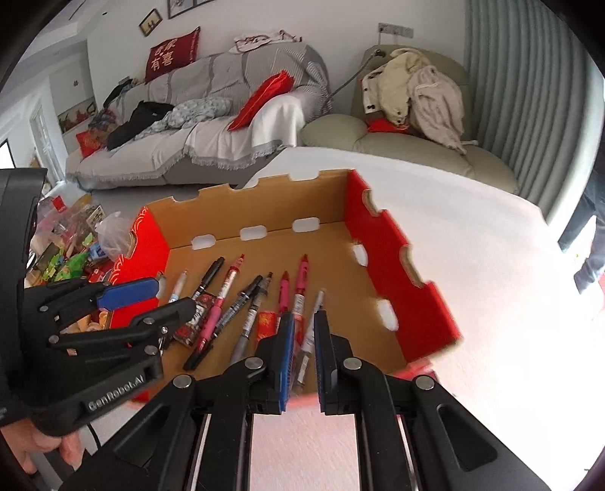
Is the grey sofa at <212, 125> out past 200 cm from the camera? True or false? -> false
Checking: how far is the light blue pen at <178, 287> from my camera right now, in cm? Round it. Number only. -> 26
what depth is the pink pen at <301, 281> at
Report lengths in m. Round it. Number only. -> 0.26
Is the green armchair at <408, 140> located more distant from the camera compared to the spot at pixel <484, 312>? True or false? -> true
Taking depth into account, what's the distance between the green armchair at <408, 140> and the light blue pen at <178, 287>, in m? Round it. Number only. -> 1.05
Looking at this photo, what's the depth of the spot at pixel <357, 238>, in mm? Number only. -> 292
